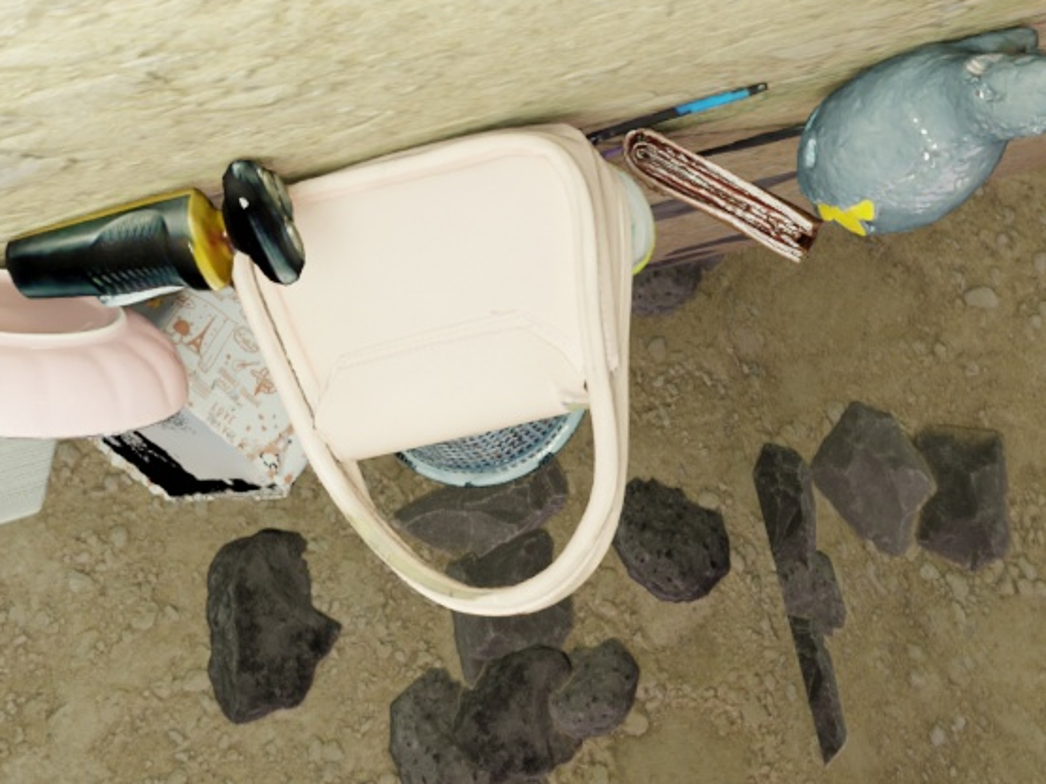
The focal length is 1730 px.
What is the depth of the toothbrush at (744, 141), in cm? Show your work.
Edge pixels: (700, 154), (802, 126)
Physical size parallel to the image plane ~ 7.0 cm
Size in the image = sqrt((802 - 700)**2 + (154 - 126)**2) = 106 px
Depth = focal length * physical size / size in the image = 1730 * 7.0 / 106 = 114.2 cm
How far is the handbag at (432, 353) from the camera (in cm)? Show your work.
Edge pixels: (472, 134), (472, 616)
Physical size parallel to the image plane ~ 23.8 cm
Size in the image = 616 - 134 = 482 px
Depth = focal length * physical size / size in the image = 1730 * 23.8 / 482 = 85.4 cm
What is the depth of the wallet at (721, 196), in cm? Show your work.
Edge pixels: (622, 143), (813, 244)
Physical size parallel to the image plane ~ 12.6 cm
Size in the image = sqrt((813 - 622)**2 + (244 - 143)**2) = 216 px
Depth = focal length * physical size / size in the image = 1730 * 12.6 / 216 = 100.9 cm
